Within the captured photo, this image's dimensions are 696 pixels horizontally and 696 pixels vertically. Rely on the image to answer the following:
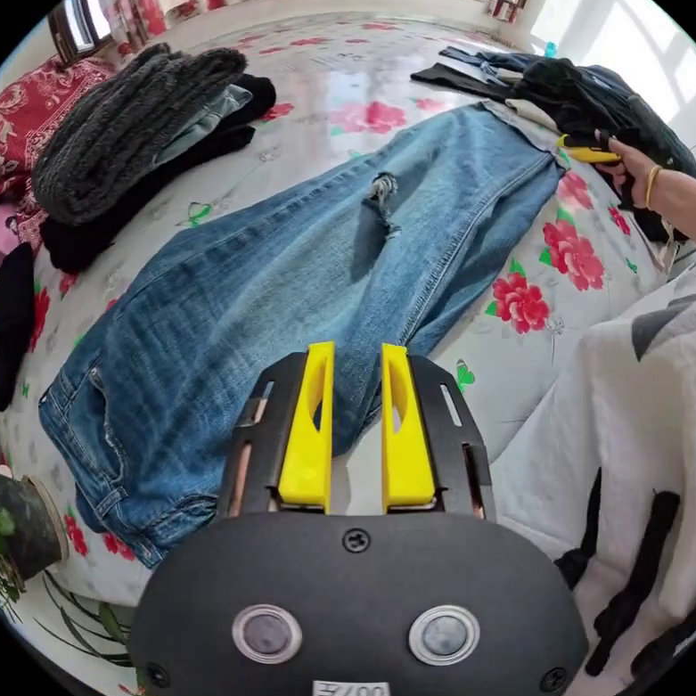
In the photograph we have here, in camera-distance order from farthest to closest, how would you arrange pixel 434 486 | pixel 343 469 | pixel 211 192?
pixel 211 192, pixel 343 469, pixel 434 486

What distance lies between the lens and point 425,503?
0.061 meters

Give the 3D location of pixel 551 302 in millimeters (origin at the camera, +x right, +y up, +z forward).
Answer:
(239, 53, 233)

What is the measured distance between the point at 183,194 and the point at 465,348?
41.5 cm

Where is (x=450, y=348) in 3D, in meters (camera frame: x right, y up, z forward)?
(0.096, -0.001, 0.224)

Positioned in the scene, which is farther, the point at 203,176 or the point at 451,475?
the point at 203,176

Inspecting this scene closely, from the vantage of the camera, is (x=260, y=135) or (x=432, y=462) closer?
(x=432, y=462)

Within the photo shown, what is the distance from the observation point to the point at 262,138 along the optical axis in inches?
11.73

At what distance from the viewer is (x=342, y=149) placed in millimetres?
287

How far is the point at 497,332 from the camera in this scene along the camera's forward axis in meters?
0.225

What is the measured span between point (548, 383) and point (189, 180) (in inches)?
21.15

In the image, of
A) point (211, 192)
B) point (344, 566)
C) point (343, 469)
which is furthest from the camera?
point (211, 192)

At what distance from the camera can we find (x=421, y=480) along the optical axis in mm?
65

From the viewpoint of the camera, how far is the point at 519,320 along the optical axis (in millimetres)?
228

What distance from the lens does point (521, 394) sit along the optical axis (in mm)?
208

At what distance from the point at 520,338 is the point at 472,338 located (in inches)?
2.31

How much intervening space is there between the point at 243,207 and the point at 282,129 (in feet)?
0.584

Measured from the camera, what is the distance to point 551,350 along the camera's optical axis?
0.218 metres

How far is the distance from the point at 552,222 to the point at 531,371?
0.240 metres

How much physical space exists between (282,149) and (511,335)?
1.269 feet

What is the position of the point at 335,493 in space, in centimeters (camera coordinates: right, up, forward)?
(-1.2, -12.3, 19.2)

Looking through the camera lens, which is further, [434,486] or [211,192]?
[211,192]

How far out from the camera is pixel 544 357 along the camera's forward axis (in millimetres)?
216
